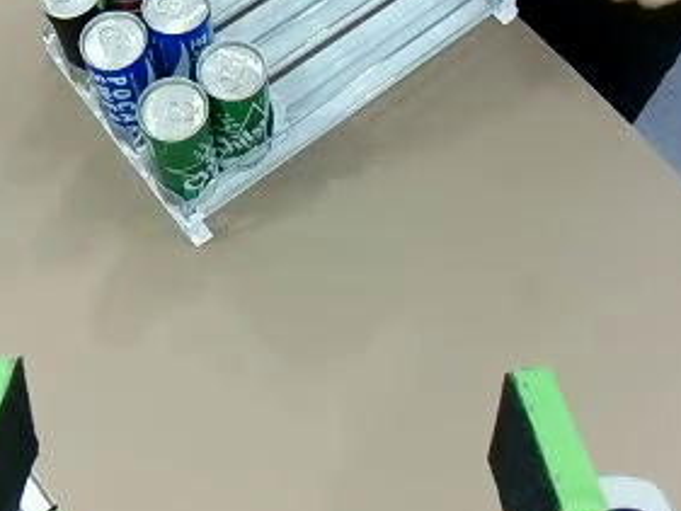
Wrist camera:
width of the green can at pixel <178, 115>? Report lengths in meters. About 0.046 m
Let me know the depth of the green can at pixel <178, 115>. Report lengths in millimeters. About 618 mm
